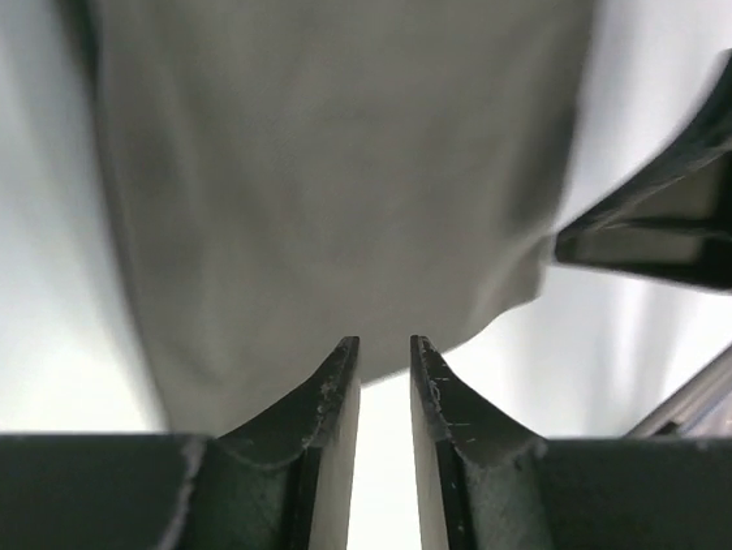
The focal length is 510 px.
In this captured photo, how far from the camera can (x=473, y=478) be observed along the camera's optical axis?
0.048 m

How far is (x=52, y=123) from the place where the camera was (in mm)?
155

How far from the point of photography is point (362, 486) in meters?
0.296

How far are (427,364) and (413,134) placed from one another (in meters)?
0.131

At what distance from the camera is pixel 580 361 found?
398 mm

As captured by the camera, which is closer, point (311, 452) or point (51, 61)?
point (311, 452)

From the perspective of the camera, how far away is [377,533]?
0.319m

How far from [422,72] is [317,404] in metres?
0.166

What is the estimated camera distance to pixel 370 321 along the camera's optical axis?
243 mm

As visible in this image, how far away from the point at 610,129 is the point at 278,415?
31.0 centimetres

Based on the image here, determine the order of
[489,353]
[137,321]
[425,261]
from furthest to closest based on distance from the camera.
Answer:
1. [489,353]
2. [425,261]
3. [137,321]

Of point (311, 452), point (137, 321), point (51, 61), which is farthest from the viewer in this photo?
point (137, 321)

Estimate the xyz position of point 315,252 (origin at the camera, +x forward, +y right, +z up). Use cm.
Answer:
(21.2, -2.1, 1.0)

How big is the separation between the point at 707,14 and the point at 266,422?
0.419 m

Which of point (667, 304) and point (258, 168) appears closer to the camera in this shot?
point (258, 168)

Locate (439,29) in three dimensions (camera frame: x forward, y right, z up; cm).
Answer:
(21.2, 3.1, 10.3)

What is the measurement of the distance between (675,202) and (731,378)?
57.9 cm

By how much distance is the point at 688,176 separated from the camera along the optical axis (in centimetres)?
21.1

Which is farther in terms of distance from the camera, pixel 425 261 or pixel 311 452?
pixel 425 261

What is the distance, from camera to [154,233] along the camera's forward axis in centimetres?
17.6

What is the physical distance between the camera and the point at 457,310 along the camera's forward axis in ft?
0.912

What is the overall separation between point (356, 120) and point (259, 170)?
0.145 ft

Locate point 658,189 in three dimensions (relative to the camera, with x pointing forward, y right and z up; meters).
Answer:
(0.212, 0.125, 0.037)
